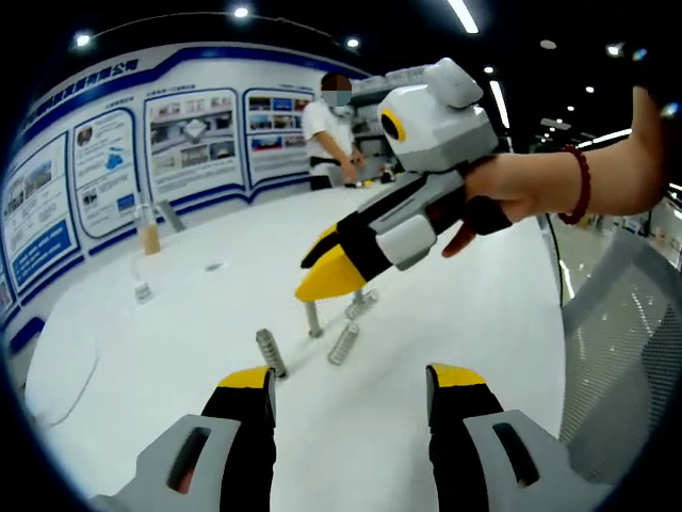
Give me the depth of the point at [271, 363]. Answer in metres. 0.180 metres
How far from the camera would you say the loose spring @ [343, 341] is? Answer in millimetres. 223 millimetres
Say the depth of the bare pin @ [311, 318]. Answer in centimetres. 23.2 centimetres
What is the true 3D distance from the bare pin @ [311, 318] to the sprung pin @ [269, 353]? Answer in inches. 2.7 inches
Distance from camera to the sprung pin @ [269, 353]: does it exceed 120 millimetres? Yes
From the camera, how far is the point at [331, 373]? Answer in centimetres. 19.5 centimetres
